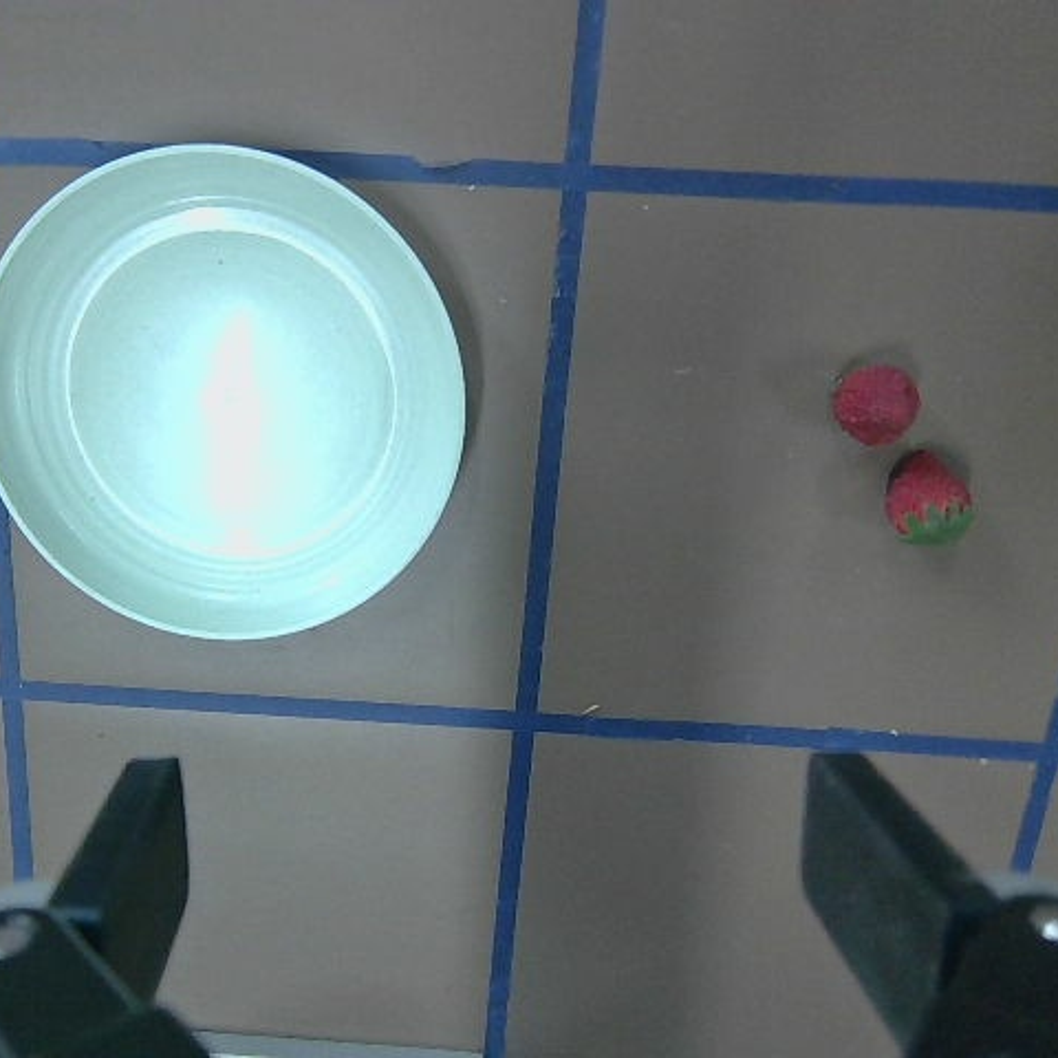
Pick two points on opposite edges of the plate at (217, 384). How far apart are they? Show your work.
True size: about 20.0 cm
Edge pixels: (218, 146), (218, 638)
Size in pixels = 638 - 146 = 492 px
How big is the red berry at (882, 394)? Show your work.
True size: about 3.0 cm
Edge pixels: (847, 430), (905, 373)
Size in pixels = sqrt((905 - 847)^2 + (430 - 373)^2) = 81 px
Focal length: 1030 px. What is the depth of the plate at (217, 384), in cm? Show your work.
Depth = focal length * true size / size in pixels = 1030 * 20.0 / 492 = 41.9 cm
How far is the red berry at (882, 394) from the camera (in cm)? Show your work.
Depth = focal length * true size / size in pixels = 1030 * 3.0 / 81 = 38.1 cm
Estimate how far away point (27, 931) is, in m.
0.100
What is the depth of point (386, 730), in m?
0.481
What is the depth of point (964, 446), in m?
0.429
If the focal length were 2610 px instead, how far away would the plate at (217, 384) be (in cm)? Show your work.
Depth = focal length * true size / size in pixels = 2610 * 20.0 / 492 = 106.1 cm
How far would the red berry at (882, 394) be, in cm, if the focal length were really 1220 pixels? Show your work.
Depth = focal length * true size / size in pixels = 1220 * 3.0 / 81 = 45.2 cm
